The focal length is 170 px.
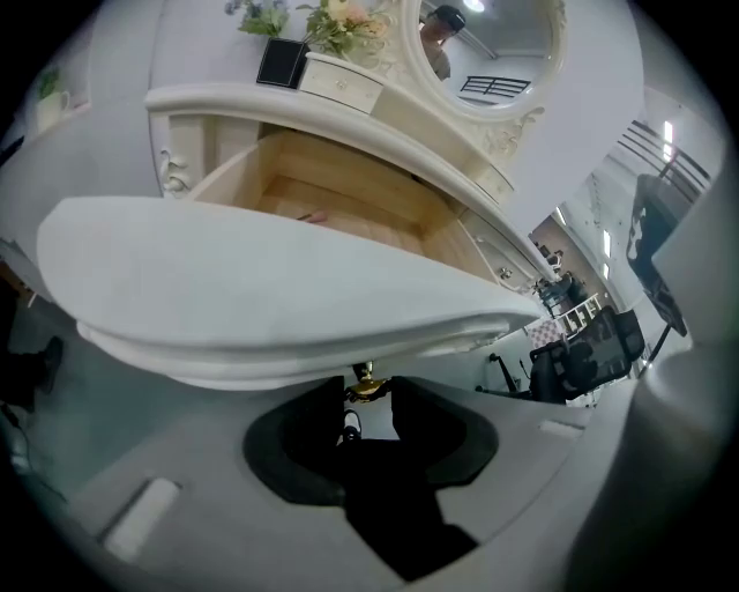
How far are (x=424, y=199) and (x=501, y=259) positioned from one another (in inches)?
9.65

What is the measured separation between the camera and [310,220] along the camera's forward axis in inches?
8.39

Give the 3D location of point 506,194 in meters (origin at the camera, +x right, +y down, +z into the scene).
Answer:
(0.497, -0.357, 0.479)

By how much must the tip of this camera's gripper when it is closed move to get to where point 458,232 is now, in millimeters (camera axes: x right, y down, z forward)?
(141, -154, 148)

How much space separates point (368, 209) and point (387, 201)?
0.037 metres

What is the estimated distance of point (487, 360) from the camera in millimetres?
1248

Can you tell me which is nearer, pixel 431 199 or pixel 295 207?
pixel 295 207

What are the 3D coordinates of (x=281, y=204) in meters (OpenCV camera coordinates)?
(-0.117, -0.121, 0.205)

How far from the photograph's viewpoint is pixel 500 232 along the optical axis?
281mm

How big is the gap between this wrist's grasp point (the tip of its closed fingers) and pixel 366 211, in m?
0.253

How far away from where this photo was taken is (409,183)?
0.835ft

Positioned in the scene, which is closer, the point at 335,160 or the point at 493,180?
the point at 335,160

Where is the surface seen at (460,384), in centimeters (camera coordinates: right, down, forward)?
(61.1, 60.0, 100.4)

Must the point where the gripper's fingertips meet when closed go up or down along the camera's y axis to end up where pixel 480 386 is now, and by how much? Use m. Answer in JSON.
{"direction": "down", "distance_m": 0.617}

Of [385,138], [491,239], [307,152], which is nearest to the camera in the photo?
[385,138]

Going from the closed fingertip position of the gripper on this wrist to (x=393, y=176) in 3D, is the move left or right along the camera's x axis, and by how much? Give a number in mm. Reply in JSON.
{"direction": "right", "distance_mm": 32}

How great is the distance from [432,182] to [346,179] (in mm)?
130

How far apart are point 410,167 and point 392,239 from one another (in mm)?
116

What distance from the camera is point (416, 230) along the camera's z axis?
31.9 cm

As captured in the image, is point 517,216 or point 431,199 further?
point 517,216

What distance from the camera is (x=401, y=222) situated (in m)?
0.306

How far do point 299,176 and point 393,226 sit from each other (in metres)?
0.174

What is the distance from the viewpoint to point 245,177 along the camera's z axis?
139 millimetres

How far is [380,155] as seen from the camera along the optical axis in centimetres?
16.5

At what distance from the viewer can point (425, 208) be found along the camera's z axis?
29.8 centimetres

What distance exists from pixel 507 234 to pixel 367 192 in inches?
10.91

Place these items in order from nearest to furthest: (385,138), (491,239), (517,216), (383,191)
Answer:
1. (385,138)
2. (383,191)
3. (491,239)
4. (517,216)
